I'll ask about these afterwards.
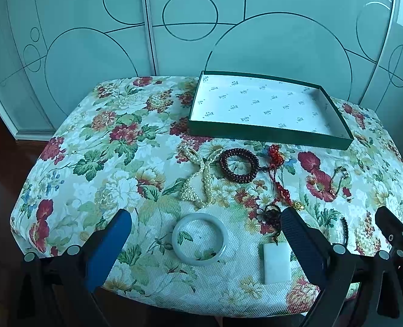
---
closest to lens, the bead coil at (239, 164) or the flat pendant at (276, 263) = flat pendant
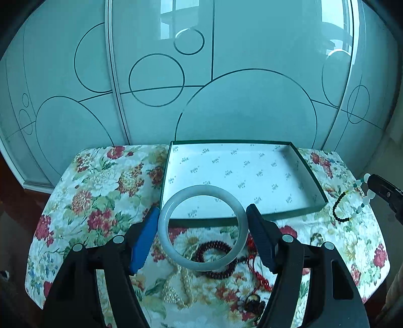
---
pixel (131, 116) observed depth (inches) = 15.7
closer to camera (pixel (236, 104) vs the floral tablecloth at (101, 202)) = floral tablecloth at (101, 202)
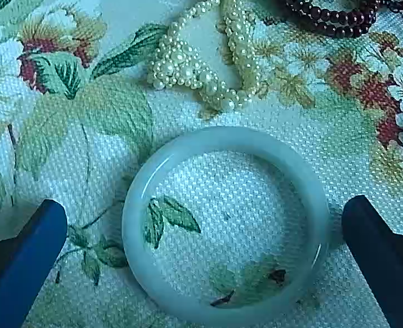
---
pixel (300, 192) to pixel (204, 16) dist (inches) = 3.6
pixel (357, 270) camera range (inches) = 4.3
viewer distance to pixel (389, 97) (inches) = 5.3
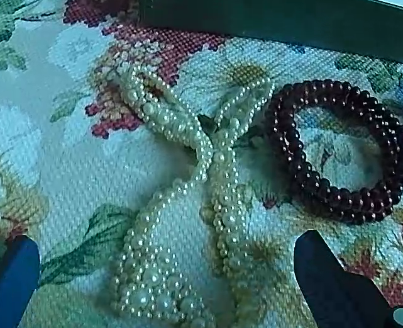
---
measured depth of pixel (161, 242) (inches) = 4.9
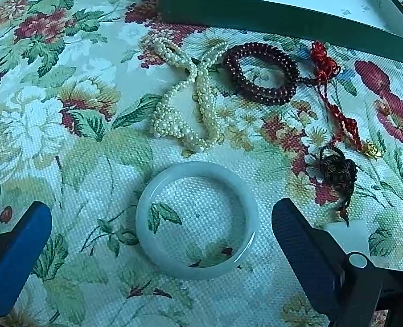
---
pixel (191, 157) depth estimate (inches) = 6.9
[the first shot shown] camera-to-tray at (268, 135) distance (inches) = 12.0
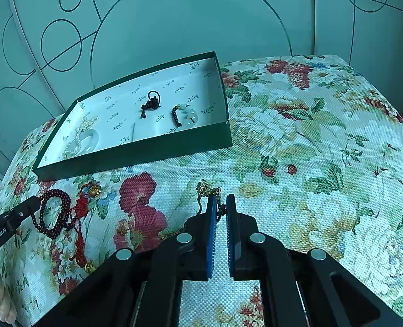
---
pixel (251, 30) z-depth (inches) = 12.8
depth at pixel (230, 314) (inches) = 4.2
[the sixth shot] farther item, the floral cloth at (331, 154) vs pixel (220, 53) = pixel (220, 53)
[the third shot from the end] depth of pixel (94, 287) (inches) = 4.6
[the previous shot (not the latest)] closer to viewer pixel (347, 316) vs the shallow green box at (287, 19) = pixel (347, 316)
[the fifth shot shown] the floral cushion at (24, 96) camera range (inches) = 7.2
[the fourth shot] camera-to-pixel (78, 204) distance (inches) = 5.0
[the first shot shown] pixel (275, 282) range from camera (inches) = 7.0
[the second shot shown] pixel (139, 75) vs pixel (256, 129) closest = pixel (139, 75)
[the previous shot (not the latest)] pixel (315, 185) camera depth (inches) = 6.8
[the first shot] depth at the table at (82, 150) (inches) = 12.6
